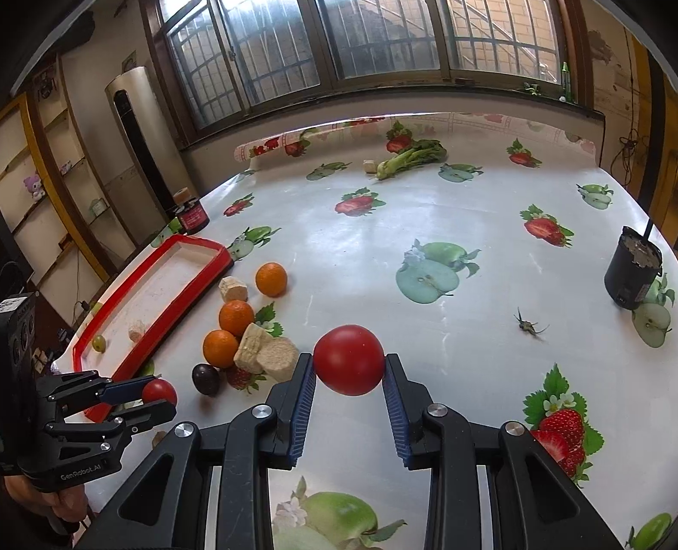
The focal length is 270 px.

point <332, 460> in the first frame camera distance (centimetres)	14.4
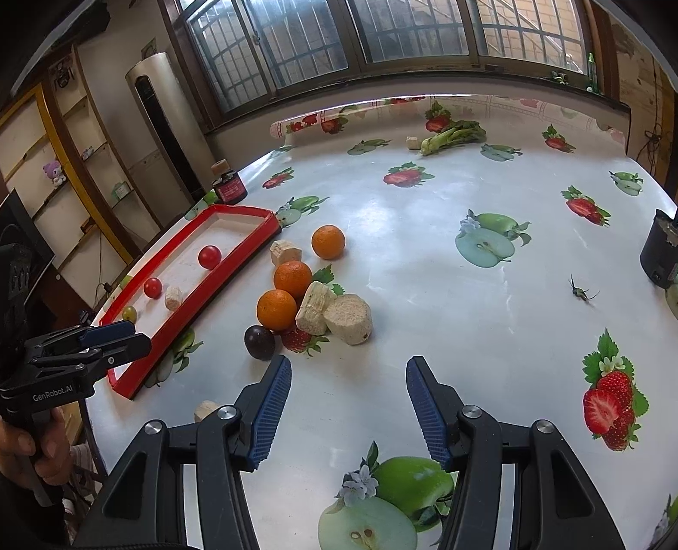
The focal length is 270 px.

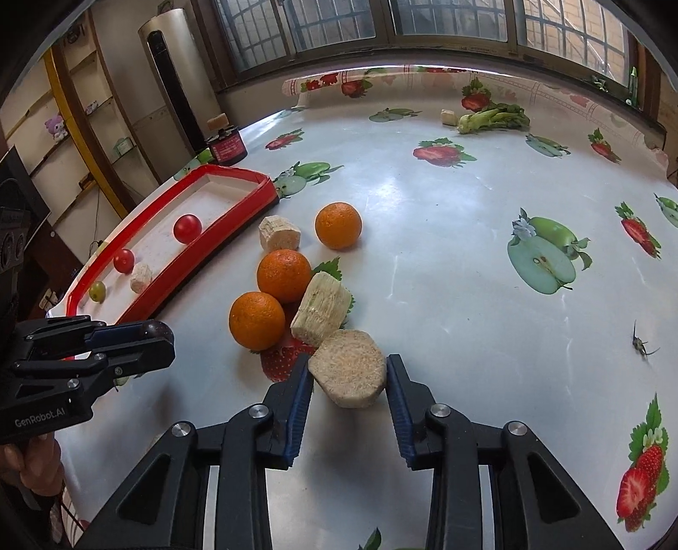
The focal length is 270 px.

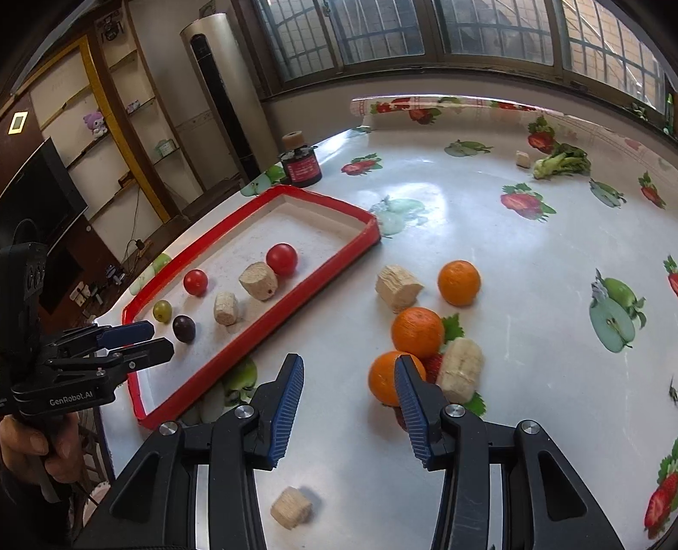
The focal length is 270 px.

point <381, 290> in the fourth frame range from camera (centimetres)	21.0
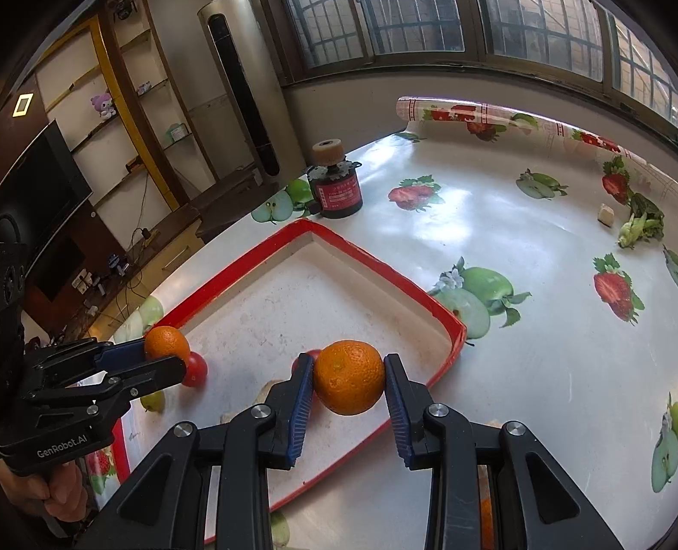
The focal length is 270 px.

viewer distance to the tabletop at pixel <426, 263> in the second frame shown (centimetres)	23.2
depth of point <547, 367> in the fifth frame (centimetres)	13.9
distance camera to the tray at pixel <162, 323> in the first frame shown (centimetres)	25.7
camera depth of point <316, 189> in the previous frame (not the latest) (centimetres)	40.6
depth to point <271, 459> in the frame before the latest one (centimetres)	6.1
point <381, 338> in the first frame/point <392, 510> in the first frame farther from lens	point <381, 338> in the first frame
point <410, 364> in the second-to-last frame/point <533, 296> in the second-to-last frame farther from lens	point <533, 296> in the second-to-last frame
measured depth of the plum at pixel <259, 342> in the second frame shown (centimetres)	19.8
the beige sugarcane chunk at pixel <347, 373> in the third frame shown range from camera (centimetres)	10.0
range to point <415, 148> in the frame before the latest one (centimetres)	43.6
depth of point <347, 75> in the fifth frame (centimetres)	125.6
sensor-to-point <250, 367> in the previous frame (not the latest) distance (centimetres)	20.5
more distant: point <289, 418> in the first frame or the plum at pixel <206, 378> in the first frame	plum at pixel <206, 378> in the first frame
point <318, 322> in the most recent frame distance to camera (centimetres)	21.6
